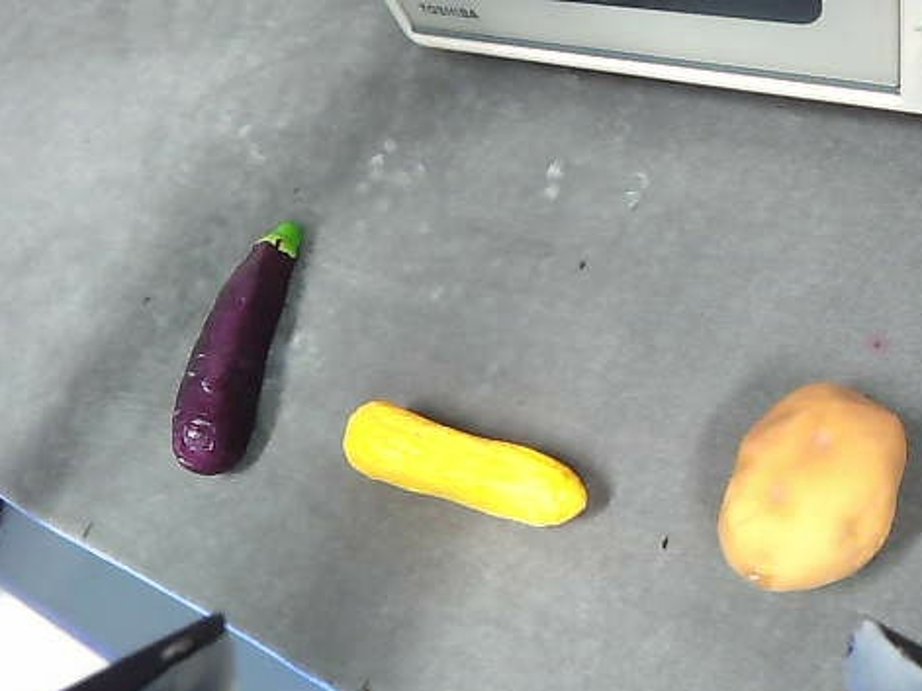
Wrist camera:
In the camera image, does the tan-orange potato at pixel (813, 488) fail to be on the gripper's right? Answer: no
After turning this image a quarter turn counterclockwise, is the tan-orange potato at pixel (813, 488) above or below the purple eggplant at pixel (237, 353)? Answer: above
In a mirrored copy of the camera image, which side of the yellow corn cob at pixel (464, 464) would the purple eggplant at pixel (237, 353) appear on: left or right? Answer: right
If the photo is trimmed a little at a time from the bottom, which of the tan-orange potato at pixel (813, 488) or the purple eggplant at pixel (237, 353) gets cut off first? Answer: the tan-orange potato
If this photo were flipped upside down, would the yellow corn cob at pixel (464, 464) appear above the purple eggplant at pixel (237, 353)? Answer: yes
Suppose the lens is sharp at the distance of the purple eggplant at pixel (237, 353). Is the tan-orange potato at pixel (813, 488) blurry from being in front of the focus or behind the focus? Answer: in front of the focus
